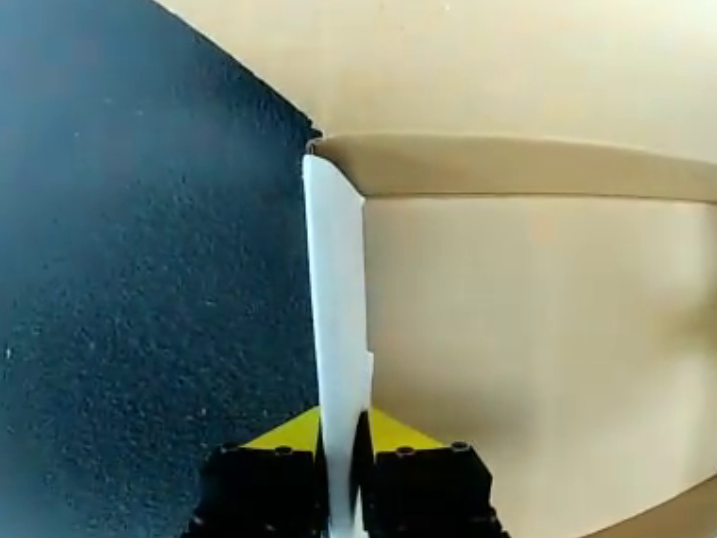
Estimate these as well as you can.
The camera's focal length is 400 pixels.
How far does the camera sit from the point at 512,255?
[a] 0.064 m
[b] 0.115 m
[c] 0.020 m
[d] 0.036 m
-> [b]
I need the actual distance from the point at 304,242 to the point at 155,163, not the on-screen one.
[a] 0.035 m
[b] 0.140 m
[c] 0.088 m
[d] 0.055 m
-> [d]
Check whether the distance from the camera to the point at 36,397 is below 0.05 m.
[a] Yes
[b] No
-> [b]
